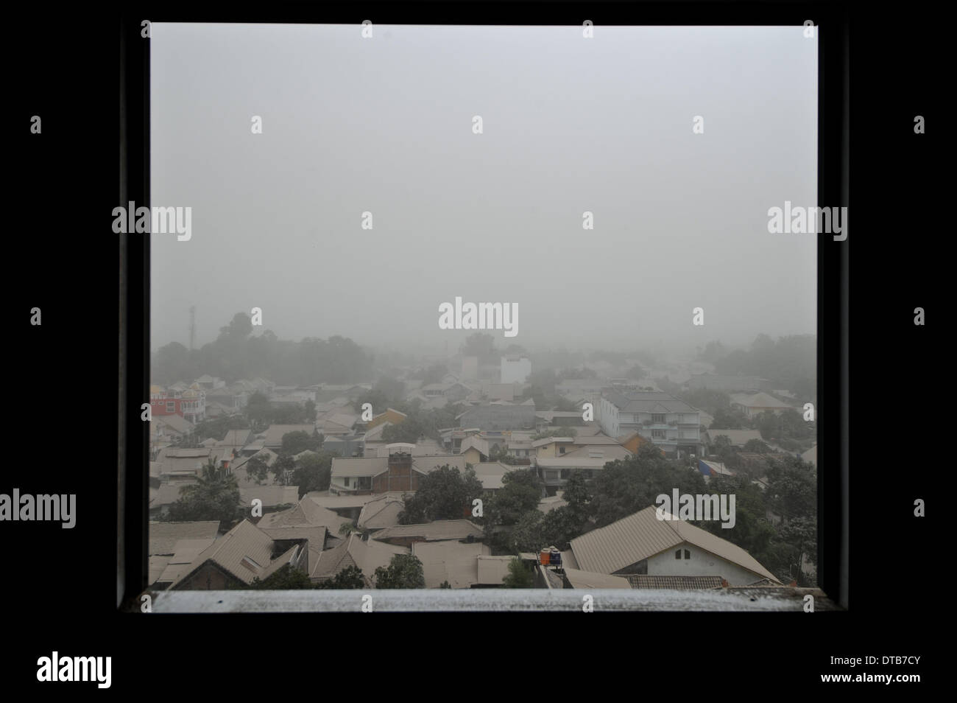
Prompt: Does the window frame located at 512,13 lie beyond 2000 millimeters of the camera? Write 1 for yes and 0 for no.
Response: 0

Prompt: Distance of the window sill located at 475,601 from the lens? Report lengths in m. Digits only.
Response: 0.969

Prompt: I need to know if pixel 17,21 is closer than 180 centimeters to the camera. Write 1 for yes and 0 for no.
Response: 1

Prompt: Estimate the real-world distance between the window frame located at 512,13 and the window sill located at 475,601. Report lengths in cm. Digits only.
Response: 106.9

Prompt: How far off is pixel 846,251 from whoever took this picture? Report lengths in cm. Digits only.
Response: 97.1

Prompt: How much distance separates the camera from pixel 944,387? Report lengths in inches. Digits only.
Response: 37.4

